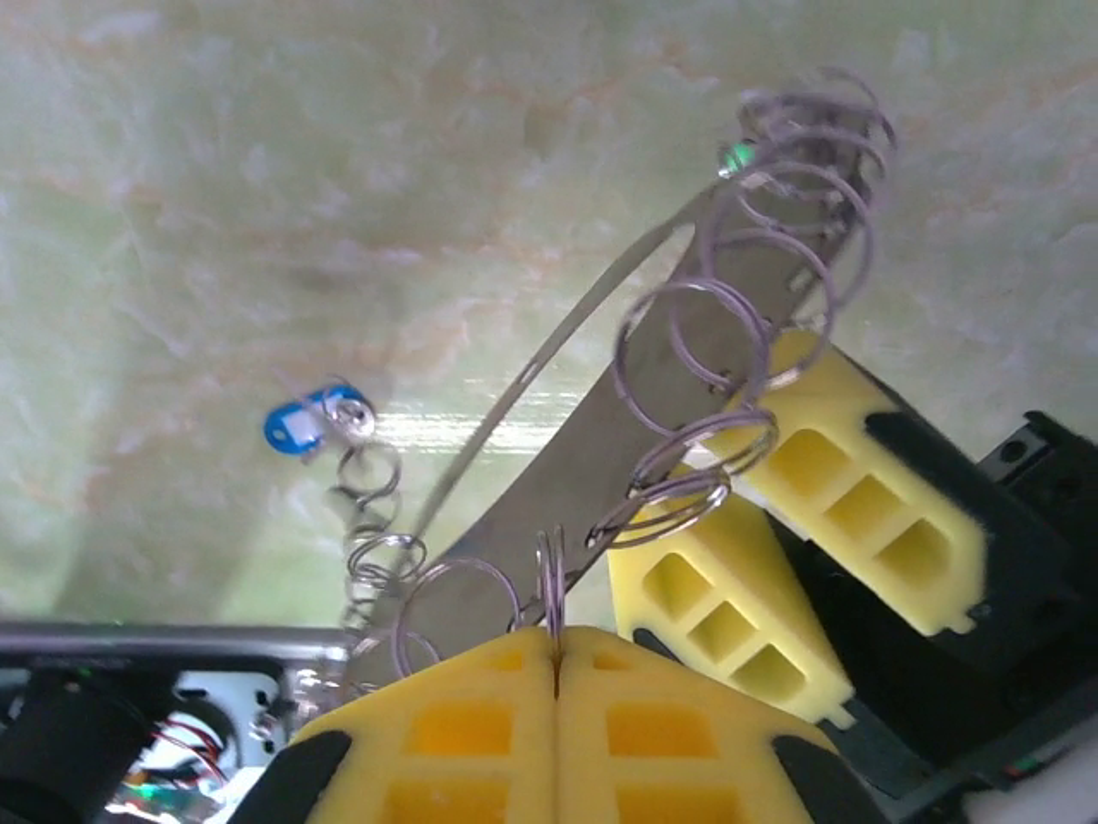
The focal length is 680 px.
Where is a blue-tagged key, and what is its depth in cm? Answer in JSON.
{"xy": [295, 424], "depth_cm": 30.0}
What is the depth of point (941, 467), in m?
0.107
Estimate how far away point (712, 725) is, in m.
0.067
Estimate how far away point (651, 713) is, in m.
0.072
